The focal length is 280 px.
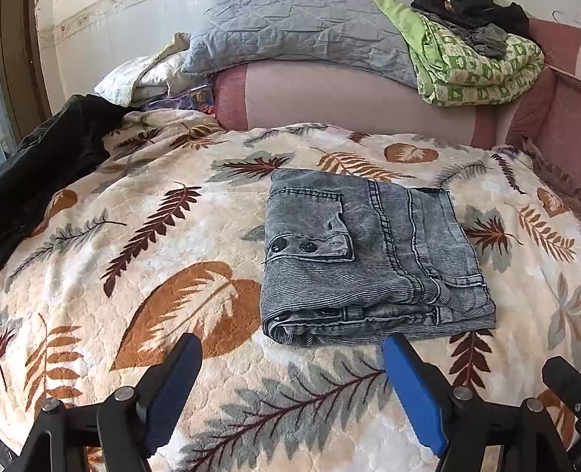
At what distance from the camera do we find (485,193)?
1.358 ft

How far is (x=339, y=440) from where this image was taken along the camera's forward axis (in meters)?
0.154

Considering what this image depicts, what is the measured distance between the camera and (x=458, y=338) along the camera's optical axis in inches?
8.32

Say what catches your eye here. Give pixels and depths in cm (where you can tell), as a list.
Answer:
- grey quilted cover (301, 27): 53.6 cm
- grey denim pants (371, 259): 22.8 cm
- black garment (15, 204)
- cream leaf-print blanket (164, 241): 32.1 cm
- pink bolster (351, 100): 63.0 cm
- green-and-white quilt (478, 68): 45.6 cm

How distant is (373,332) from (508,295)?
192 mm

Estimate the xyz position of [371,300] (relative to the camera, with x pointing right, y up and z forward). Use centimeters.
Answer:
(5.7, -4.5, 18.9)

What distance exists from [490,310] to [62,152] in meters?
0.739

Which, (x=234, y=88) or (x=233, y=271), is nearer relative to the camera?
(x=233, y=271)

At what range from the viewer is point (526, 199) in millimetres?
413

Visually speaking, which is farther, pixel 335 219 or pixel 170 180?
pixel 170 180

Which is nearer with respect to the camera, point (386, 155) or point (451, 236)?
point (451, 236)

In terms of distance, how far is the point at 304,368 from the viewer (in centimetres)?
19.8

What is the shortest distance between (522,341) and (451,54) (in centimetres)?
60.0

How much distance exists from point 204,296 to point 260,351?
0.264ft

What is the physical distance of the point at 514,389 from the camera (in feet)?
0.531

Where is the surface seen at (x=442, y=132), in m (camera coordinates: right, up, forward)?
(0.405, 0.290, 0.640)

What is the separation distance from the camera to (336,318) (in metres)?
0.190

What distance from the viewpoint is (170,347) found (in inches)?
8.16
